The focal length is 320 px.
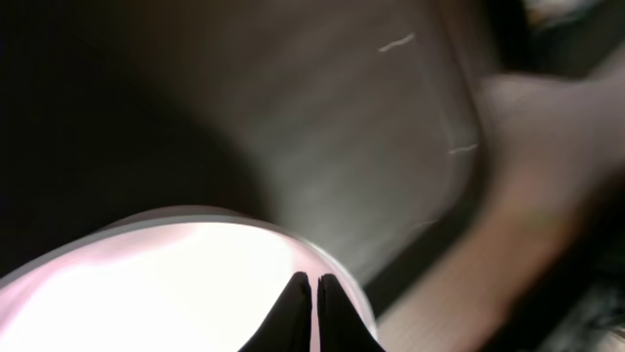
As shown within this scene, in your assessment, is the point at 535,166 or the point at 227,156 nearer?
the point at 227,156

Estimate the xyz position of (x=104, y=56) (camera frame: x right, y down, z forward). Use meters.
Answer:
(-0.068, -0.039, 0.101)

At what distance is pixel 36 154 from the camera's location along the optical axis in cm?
9.9

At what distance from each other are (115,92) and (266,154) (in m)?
0.06

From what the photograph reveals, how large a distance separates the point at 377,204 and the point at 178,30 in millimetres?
114

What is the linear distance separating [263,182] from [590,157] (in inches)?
10.11

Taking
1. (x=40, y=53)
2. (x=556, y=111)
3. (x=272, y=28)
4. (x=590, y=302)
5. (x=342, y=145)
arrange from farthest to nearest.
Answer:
1. (x=590, y=302)
2. (x=556, y=111)
3. (x=342, y=145)
4. (x=272, y=28)
5. (x=40, y=53)

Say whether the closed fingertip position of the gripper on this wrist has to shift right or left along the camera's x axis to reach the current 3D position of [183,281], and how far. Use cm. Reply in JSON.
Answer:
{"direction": "left", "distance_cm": 5.5}

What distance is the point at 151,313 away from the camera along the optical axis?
5.16 inches

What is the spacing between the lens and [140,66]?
10.6 cm

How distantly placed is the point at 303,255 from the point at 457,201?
9.9 cm

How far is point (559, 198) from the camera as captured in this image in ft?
0.77

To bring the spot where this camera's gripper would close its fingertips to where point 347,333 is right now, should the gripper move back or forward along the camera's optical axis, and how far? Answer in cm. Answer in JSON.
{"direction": "back", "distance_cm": 3.5}

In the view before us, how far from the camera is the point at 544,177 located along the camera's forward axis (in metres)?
0.22

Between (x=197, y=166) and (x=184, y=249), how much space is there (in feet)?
0.12

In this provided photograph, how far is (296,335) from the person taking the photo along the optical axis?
64 mm

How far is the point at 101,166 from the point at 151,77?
35 millimetres

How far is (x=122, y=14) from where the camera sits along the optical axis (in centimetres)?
10.1

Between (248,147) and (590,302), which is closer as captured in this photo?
(248,147)

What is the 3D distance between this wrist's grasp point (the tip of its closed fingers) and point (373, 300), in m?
0.09

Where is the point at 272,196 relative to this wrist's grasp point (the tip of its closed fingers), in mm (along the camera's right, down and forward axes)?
(-17, -25, 40)

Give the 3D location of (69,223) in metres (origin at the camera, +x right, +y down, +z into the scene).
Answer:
(-0.083, 0.016, 0.106)

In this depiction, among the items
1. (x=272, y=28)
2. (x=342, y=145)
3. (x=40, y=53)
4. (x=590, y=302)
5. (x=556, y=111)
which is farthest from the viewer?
(x=590, y=302)

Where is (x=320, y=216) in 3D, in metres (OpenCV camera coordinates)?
(0.003, 0.019, 0.148)

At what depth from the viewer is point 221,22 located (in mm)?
113

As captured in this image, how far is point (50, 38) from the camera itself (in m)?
0.10
